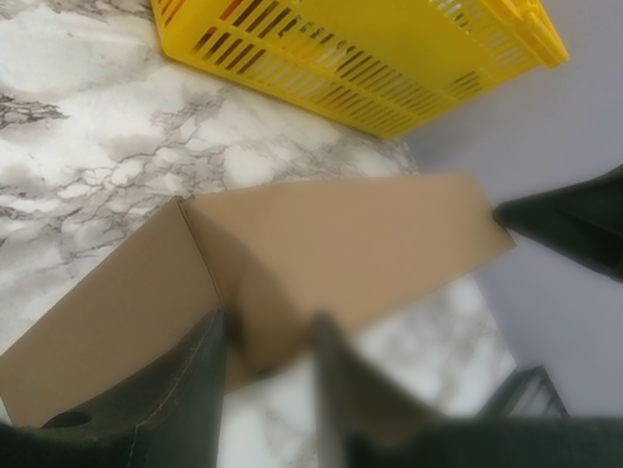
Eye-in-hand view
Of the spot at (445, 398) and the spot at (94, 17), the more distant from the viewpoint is the spot at (445, 398).
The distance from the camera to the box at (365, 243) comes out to 19.5 centimetres.
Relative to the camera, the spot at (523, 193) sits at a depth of 75.8 centimetres.
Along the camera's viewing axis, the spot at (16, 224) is 29.6 centimetres out.
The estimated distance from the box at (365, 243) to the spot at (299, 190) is 3.2 centimetres.
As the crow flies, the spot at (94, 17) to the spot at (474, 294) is 58.9 centimetres.
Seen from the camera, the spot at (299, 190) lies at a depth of 18.7 centimetres.
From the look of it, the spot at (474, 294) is 74.2 centimetres from the camera.
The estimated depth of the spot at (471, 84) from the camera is 63.2 centimetres.
